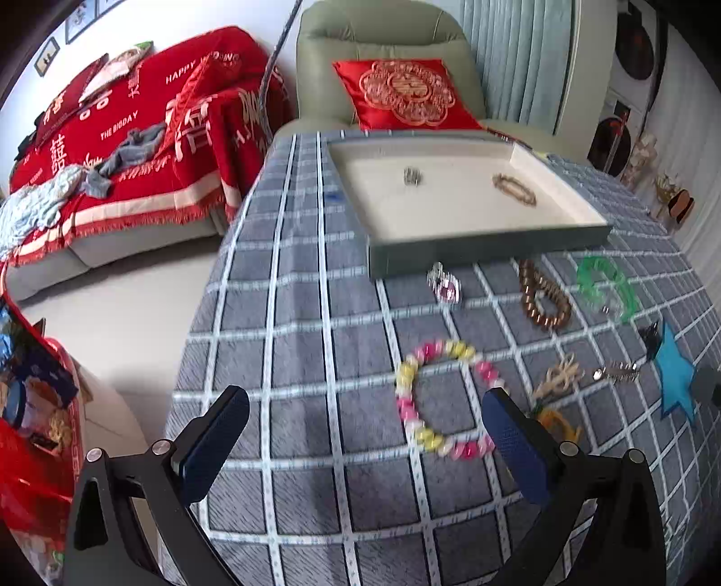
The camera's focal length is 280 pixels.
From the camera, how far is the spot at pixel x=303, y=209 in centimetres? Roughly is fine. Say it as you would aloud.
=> twenty-six centimetres
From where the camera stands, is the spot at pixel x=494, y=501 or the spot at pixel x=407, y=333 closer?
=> the spot at pixel x=494, y=501
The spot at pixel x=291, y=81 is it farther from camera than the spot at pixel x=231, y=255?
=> yes
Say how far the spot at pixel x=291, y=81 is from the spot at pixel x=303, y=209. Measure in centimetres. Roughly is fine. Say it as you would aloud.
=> one hundred thirty-two centimetres
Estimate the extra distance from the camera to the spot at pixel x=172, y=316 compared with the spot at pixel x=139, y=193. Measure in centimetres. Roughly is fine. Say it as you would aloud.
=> twenty-one centimetres
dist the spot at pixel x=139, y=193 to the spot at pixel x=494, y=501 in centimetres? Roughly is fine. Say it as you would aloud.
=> one hundred eleven centimetres
